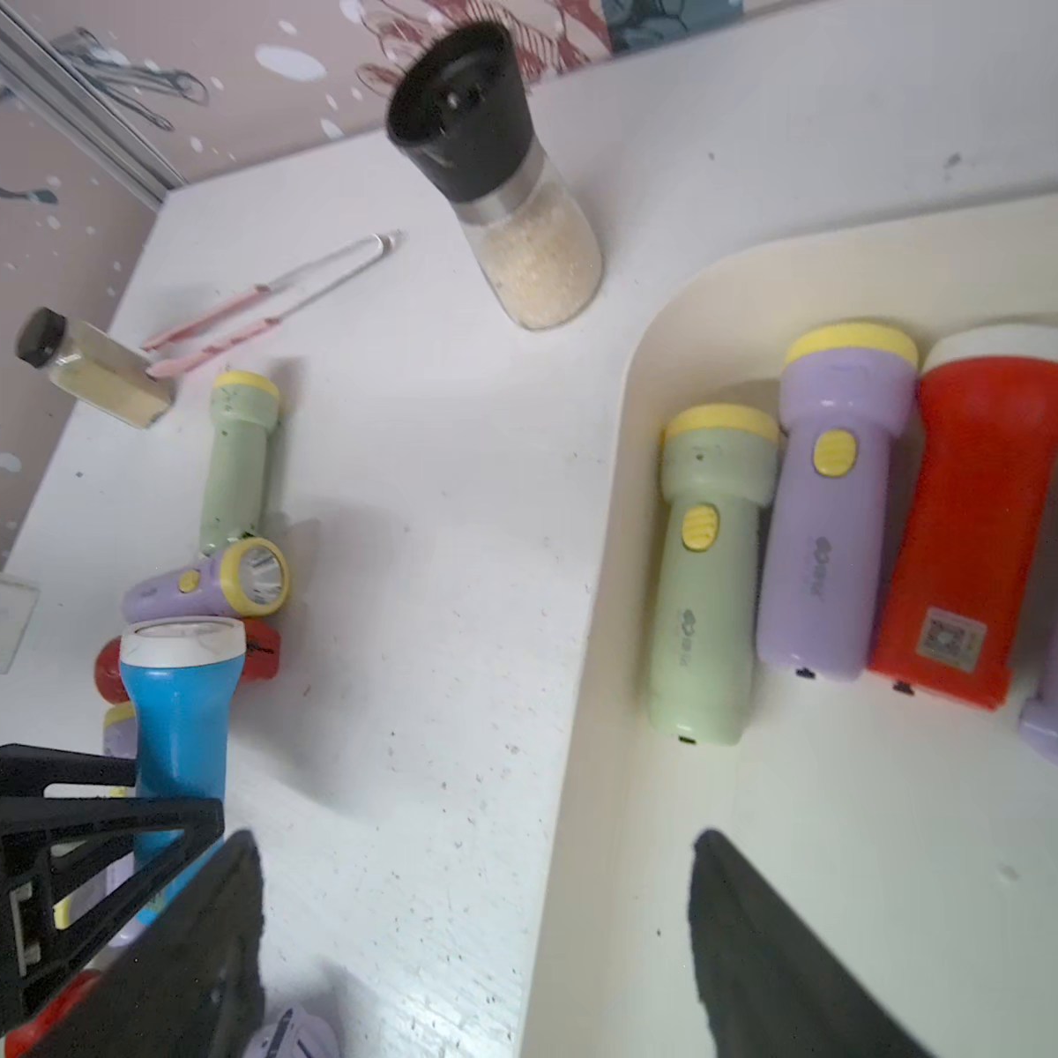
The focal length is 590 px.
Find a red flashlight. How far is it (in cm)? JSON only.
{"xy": [1006, 398], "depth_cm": 19.2}
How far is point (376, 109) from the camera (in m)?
0.53
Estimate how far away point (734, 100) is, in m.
0.34
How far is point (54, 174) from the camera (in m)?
0.63
